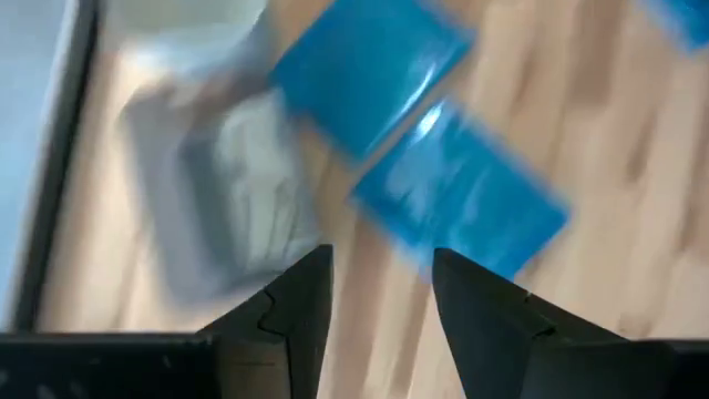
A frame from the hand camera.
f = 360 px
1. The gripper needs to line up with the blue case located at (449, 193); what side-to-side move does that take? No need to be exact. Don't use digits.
right by eight centimetres
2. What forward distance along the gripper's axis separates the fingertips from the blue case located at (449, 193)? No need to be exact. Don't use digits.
twenty-five centimetres
